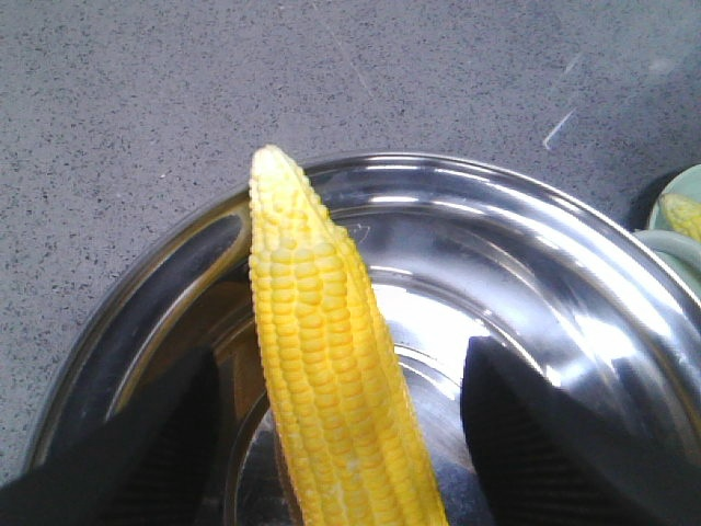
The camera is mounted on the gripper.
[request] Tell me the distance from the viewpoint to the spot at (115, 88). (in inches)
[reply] 13.3 in
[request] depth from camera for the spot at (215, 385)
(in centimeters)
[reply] 11.4 cm
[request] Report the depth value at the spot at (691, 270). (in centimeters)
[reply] 26.1 cm
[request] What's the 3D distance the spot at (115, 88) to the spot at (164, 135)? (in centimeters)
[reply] 4.6 cm
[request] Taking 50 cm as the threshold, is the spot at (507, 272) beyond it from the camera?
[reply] No
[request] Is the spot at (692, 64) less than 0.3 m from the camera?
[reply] No
